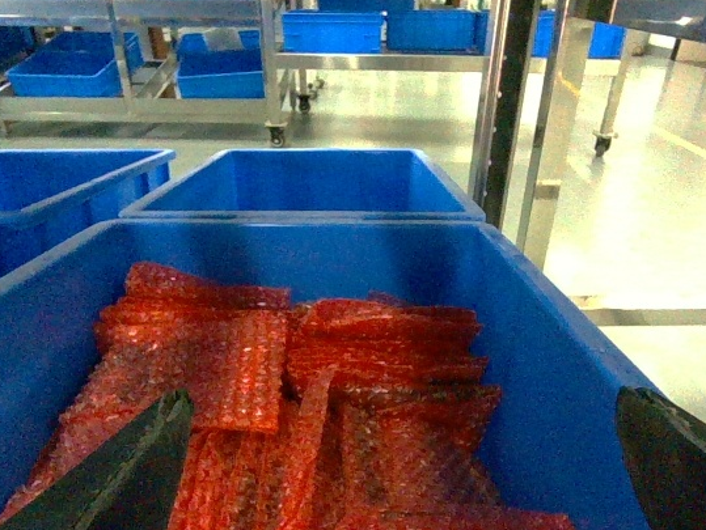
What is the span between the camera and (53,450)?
34.0 centimetres

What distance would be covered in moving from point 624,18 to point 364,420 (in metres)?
0.53

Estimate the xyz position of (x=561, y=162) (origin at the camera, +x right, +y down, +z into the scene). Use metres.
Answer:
(0.288, -0.141, 0.735)

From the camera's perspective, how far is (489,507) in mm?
241

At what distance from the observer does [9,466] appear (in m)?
0.30

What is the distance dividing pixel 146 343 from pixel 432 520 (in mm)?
254

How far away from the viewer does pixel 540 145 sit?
72.6 cm

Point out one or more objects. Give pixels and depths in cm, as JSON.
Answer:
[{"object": "upright rack post", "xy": [508, 85], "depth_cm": 70.1}]

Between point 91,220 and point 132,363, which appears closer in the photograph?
point 132,363

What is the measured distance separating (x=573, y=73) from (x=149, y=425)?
2.391ft

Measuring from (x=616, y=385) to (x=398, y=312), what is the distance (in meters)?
0.20

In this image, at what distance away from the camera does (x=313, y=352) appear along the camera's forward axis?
382 mm

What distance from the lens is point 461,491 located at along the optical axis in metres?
0.32

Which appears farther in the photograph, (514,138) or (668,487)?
(514,138)

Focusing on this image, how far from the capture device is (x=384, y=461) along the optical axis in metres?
0.32

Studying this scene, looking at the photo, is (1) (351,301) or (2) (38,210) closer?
(1) (351,301)

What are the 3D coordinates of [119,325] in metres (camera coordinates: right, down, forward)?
(-0.182, 0.047, 0.409)

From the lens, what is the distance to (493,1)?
0.67 meters
